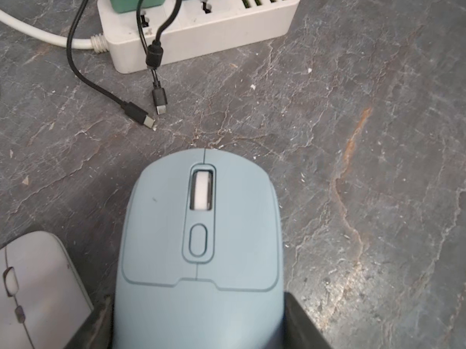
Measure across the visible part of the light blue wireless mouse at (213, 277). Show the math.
Real span ≈ 5.6 cm
Edges: (117, 277), (282, 277)
Span in the image = 282 - 117 = 165 px
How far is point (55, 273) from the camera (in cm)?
14.5
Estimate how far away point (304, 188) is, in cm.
18.6
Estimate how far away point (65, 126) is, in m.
0.195
